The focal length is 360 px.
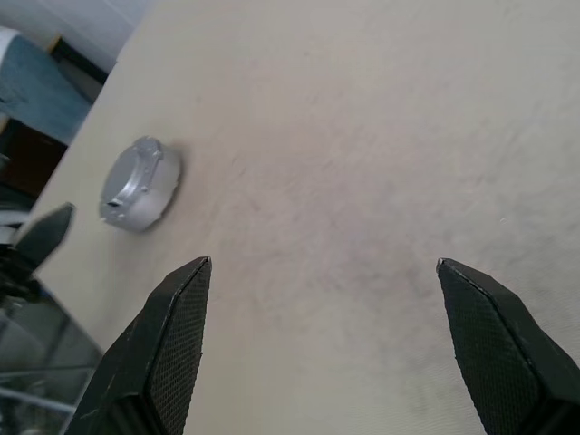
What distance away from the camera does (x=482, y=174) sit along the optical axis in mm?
178

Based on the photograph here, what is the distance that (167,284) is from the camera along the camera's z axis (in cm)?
8.6

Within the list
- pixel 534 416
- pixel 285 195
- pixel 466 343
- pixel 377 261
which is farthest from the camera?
pixel 285 195

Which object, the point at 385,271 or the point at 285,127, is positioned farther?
the point at 285,127

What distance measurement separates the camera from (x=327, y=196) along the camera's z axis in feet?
0.767

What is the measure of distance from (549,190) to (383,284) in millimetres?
86

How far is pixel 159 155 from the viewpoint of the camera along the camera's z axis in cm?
33.6

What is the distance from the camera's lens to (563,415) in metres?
0.061

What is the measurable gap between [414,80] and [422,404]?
0.610ft

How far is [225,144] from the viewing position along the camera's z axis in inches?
12.93

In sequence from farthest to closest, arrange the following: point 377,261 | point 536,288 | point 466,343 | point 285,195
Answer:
point 285,195 > point 377,261 > point 536,288 > point 466,343

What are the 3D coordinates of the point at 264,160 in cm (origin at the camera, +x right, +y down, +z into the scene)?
(-1.7, -4.1, 28.5)

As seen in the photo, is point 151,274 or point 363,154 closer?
point 363,154

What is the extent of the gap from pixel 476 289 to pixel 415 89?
176 millimetres

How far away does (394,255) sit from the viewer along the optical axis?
191 millimetres

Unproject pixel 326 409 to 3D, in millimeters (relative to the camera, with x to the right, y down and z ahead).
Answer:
(21, 101, 182)

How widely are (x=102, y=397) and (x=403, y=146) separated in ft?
0.651

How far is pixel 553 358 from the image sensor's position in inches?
2.56

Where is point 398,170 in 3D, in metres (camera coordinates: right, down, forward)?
(0.066, -0.025, 0.210)

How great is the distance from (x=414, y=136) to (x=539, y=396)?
17.3cm

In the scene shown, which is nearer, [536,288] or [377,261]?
[536,288]

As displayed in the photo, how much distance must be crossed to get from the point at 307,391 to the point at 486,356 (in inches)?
5.33

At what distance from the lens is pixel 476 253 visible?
0.166 meters
